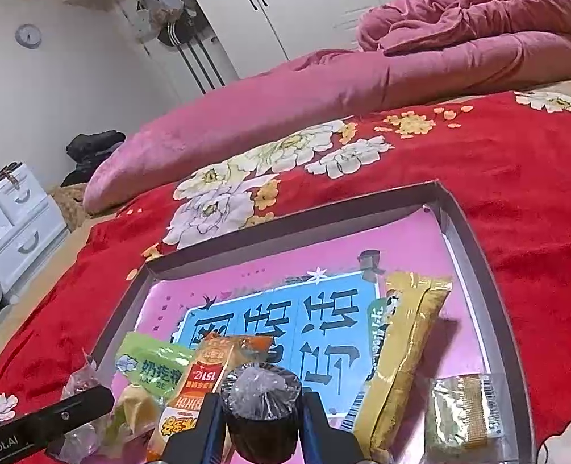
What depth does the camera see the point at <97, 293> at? That's 0.416 m.
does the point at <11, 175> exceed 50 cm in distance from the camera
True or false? True
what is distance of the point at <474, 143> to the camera Depth: 0.328 m.
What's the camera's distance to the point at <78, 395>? I'd say 0.164 m.
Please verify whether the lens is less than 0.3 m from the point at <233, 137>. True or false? False
